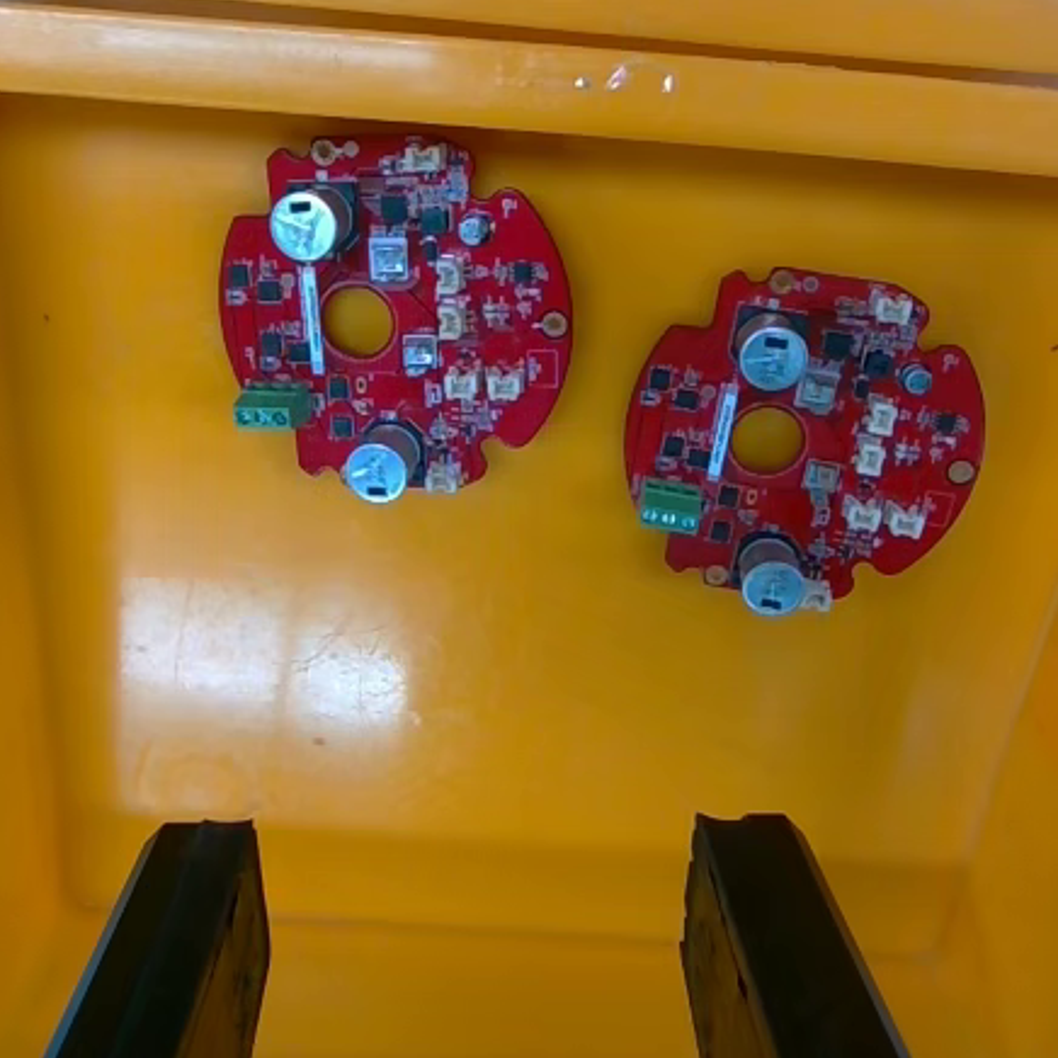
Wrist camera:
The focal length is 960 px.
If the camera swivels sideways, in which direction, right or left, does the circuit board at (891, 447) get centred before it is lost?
right
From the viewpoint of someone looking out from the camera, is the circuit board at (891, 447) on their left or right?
right
